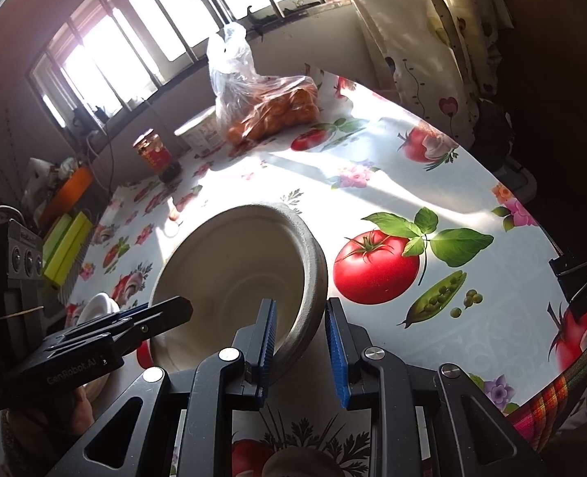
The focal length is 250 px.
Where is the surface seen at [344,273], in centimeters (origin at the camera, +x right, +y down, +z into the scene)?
(4.0, 2.8, 19.3)

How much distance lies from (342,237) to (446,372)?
16.3 cm

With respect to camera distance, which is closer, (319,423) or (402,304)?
(319,423)

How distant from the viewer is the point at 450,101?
37.6cm

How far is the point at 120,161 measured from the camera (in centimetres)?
70.7

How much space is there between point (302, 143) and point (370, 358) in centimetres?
35.0

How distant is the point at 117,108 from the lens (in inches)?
24.60

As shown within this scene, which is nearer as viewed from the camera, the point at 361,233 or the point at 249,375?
the point at 249,375

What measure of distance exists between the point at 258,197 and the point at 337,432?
0.902ft

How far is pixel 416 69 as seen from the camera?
37.8cm

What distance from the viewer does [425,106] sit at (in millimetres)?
418

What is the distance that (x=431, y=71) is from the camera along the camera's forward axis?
1.182 feet

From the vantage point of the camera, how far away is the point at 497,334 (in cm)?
10.9

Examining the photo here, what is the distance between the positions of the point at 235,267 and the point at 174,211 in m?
0.298

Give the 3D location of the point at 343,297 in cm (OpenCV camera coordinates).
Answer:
(3.7, 4.4, 18.0)

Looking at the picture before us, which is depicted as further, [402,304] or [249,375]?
[402,304]

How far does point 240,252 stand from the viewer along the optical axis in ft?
0.614

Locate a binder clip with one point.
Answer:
(576, 282)
